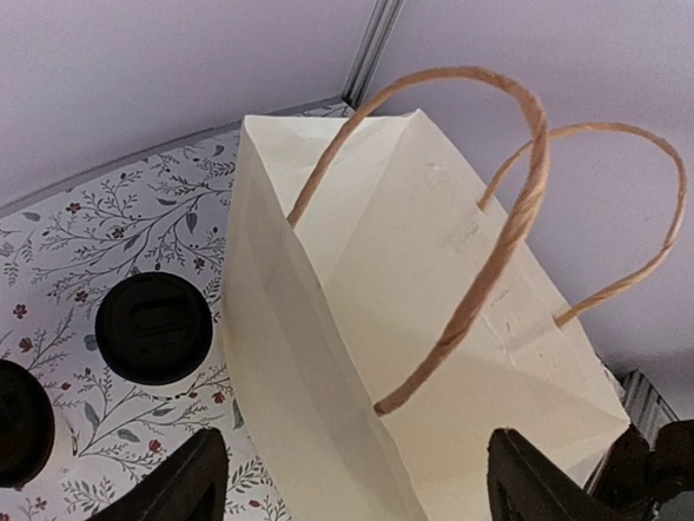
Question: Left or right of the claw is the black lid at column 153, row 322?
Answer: left

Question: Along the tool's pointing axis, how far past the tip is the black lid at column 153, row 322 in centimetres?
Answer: 14.3 centimeters

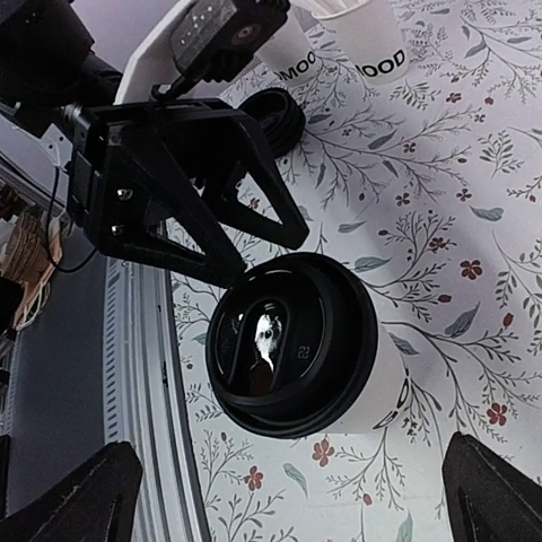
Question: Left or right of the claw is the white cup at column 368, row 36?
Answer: right

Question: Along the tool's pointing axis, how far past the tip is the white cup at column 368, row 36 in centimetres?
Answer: 36.6 centimeters

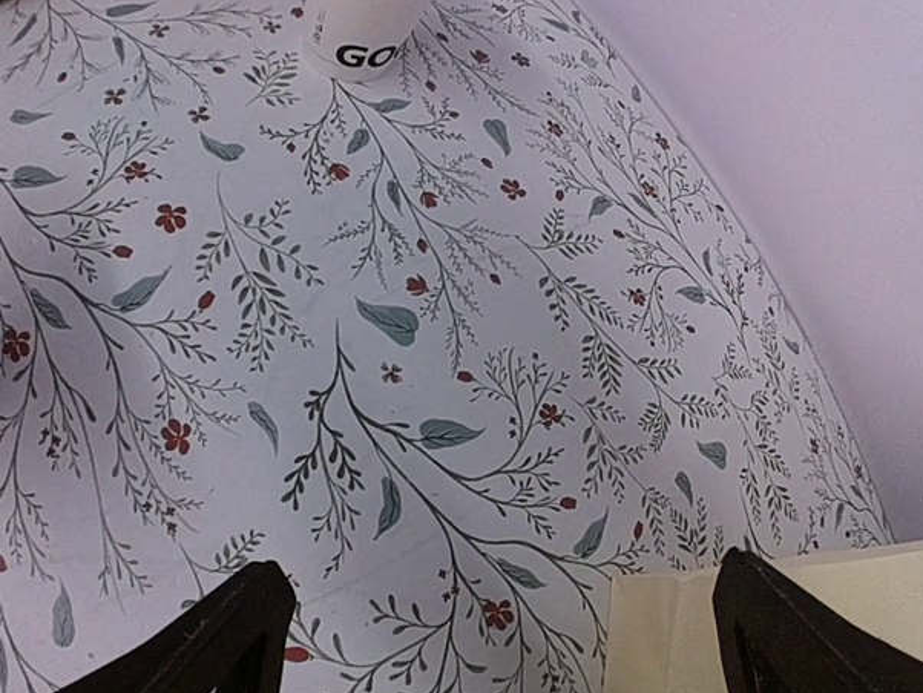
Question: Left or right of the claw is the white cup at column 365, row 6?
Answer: left

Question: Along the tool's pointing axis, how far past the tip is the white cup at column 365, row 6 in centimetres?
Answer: 22.5 centimeters

